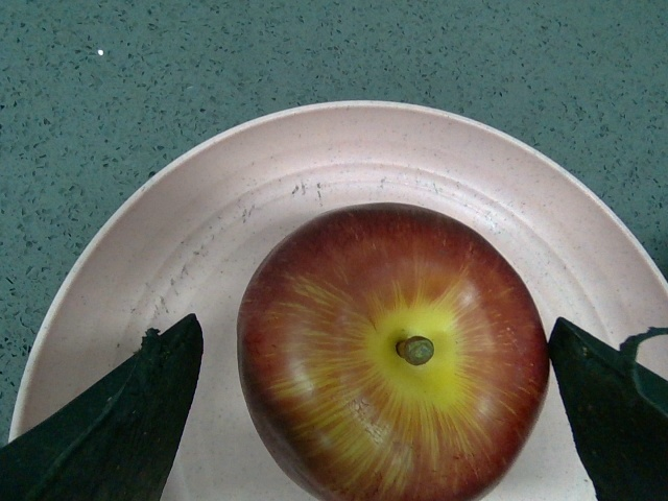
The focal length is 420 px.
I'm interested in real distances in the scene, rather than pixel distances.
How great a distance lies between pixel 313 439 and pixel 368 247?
4.1 cm

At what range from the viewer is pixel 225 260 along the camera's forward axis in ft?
0.509

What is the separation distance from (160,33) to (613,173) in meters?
0.230

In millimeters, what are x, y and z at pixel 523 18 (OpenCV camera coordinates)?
(106, -133, 230)

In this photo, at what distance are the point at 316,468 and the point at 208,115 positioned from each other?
0.156m

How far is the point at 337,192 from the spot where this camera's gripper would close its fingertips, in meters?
0.082

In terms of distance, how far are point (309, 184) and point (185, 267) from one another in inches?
2.24

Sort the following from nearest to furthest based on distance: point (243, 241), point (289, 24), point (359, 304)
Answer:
1. point (359, 304)
2. point (243, 241)
3. point (289, 24)

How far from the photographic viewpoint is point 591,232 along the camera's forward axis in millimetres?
162

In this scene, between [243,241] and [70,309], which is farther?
[243,241]

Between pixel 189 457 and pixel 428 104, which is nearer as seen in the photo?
pixel 189 457

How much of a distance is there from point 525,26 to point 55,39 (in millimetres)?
238

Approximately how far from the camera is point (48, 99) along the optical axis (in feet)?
0.586

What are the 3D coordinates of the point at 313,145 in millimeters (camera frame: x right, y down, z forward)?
(-8, -43, 162)

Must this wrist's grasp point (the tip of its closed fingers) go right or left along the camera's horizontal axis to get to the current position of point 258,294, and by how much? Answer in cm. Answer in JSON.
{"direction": "left", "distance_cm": 2.7}

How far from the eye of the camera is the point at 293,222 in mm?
165

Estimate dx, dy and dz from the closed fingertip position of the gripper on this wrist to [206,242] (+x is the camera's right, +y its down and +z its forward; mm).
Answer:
(-57, -24, 52)

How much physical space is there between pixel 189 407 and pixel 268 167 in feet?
0.311

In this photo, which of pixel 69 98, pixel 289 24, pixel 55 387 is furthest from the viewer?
pixel 289 24

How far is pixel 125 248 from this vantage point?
0.139 metres

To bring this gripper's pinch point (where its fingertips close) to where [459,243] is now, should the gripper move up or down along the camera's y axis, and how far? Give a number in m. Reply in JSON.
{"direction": "up", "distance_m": 0.022}

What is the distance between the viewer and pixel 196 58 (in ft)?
0.637

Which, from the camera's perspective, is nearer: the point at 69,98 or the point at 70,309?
the point at 70,309

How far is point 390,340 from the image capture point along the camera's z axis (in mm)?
87

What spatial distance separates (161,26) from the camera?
0.198 metres

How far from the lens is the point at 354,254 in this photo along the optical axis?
0.090m

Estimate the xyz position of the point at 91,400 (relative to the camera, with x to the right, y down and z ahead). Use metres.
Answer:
(-0.041, 0.024, 0.070)
